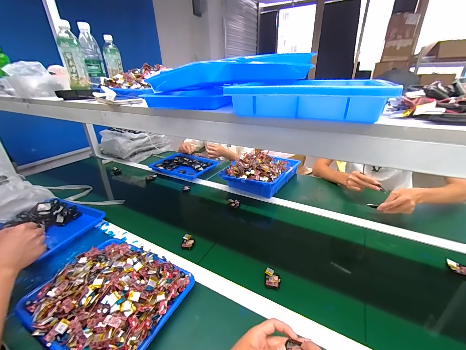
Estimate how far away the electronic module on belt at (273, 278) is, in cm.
54.0
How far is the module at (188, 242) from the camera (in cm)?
66.9
